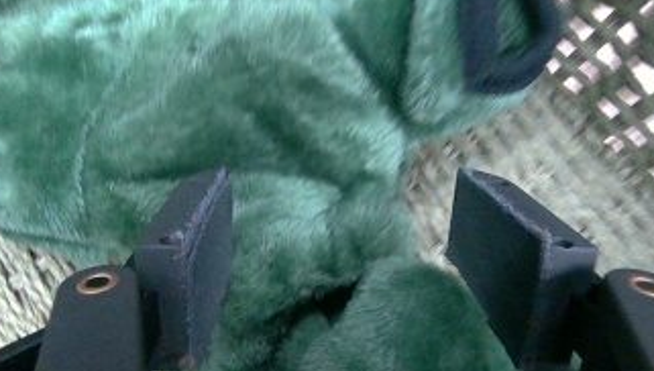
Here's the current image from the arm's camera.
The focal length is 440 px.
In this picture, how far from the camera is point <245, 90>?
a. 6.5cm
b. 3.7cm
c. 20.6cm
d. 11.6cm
d.
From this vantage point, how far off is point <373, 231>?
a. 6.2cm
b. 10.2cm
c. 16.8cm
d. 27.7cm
b.
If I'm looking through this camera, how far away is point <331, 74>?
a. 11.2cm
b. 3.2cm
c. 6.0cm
a.
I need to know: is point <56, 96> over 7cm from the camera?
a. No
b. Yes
b.
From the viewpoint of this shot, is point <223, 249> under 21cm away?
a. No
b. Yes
b.
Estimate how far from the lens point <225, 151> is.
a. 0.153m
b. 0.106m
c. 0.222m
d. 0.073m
b.
